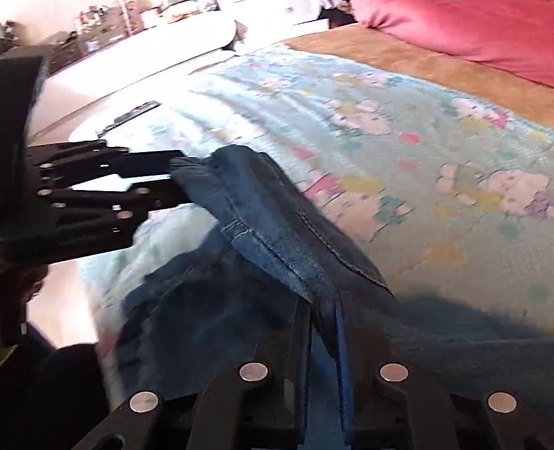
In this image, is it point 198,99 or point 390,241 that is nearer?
point 390,241

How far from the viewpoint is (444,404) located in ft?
0.199

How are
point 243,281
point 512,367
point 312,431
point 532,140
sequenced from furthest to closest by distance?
point 532,140 → point 243,281 → point 312,431 → point 512,367

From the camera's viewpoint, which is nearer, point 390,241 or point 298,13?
point 390,241

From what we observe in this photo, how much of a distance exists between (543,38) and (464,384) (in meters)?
0.683

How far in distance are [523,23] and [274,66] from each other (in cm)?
55.6

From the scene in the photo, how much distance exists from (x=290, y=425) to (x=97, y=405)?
0.802 feet

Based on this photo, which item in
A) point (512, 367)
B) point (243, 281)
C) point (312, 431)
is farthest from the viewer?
point (243, 281)

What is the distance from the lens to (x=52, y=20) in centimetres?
121.7

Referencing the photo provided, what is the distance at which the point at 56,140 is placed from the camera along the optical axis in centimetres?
121.8

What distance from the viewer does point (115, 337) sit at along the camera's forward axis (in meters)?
0.270

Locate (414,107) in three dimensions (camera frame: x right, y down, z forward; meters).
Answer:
(0.194, -0.169, 0.458)

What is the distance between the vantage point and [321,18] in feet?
5.382

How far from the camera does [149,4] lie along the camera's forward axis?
1435 mm

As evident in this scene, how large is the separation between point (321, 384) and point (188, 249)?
192mm

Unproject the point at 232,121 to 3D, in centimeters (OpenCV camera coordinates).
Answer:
(-7.0, -15.8, 52.6)

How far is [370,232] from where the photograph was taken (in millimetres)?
296

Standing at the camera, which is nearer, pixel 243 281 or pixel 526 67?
pixel 243 281

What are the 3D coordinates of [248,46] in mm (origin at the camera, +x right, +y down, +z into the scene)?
(-153, -837, 1515)

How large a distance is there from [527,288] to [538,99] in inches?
16.04

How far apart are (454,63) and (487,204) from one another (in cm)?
46.0

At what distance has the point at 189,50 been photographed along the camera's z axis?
4.556ft

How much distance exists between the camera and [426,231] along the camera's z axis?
282 millimetres
